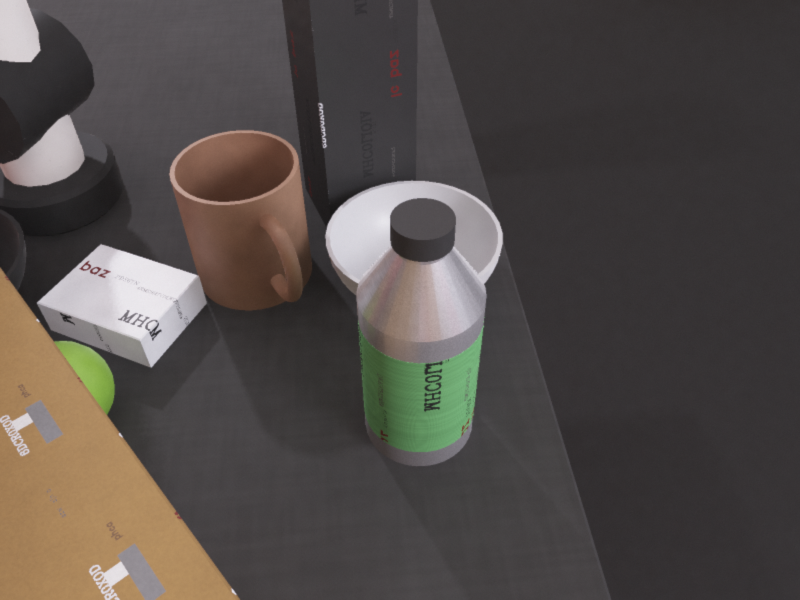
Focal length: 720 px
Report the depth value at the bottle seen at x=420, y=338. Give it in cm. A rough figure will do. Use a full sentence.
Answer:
Along the camera's viewing axis, the bottle seen at x=420, y=338 is 33cm out.
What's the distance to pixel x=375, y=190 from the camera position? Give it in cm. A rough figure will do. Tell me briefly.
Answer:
In camera coordinates, pixel x=375, y=190 has a depth of 52cm.
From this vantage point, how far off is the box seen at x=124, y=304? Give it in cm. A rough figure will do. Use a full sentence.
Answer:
The distance between the camera and the box seen at x=124, y=304 comes out to 47cm.
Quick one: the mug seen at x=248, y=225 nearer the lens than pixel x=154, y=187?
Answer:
yes
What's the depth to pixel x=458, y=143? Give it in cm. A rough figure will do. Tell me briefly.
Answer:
From the viewpoint of this photo, pixel x=458, y=143 is 64cm away.
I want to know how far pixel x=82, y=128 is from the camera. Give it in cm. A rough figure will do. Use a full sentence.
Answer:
The distance between the camera and pixel x=82, y=128 comes out to 67cm.
